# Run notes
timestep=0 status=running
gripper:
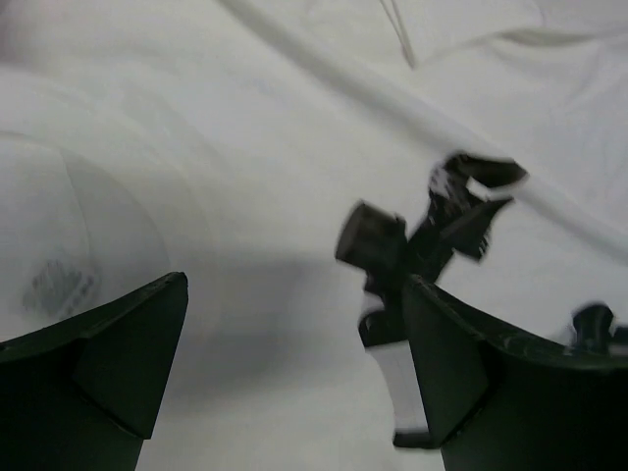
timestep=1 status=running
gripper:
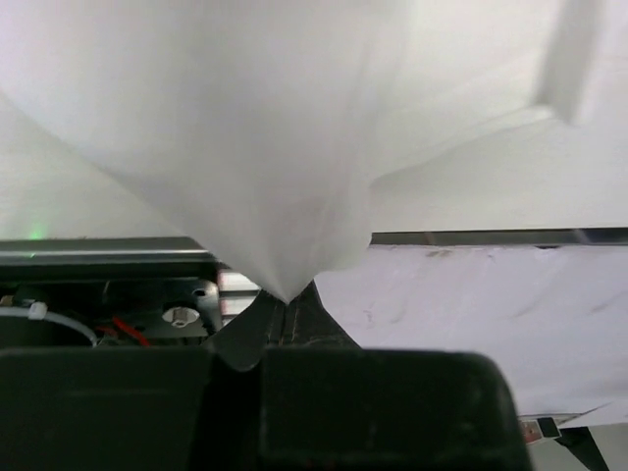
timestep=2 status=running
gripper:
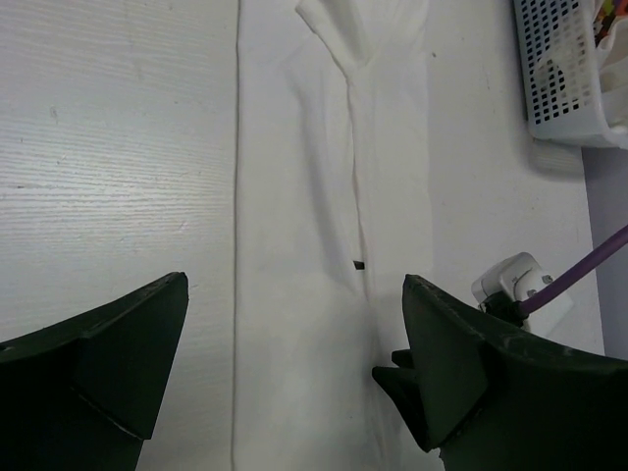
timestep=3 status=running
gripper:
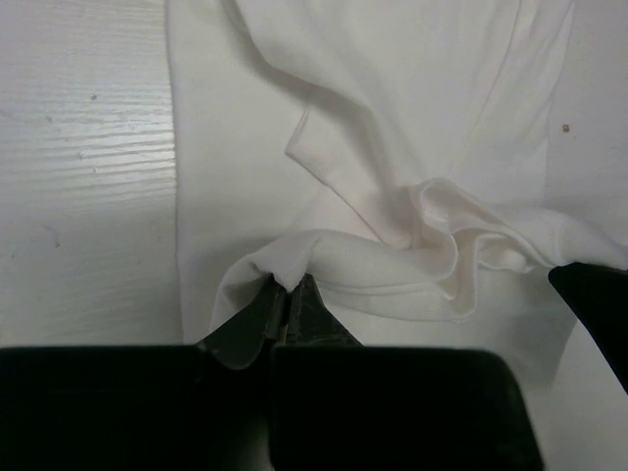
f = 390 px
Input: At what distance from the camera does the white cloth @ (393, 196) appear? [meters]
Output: 0.21
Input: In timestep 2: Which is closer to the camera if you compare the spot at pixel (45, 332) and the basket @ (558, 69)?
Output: spot at pixel (45, 332)
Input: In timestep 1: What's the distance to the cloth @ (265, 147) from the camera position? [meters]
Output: 0.14
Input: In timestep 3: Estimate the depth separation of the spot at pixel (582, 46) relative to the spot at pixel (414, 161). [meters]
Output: 0.04
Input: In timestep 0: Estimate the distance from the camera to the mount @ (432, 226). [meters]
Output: 0.23
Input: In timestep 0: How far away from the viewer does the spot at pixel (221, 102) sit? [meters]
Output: 0.18
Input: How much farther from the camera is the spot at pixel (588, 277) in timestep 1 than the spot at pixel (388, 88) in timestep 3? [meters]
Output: 0.03
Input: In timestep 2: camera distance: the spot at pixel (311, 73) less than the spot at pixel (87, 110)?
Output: no
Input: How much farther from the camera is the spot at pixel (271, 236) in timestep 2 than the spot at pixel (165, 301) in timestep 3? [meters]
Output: 0.13
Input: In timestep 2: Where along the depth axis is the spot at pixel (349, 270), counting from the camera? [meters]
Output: 0.36
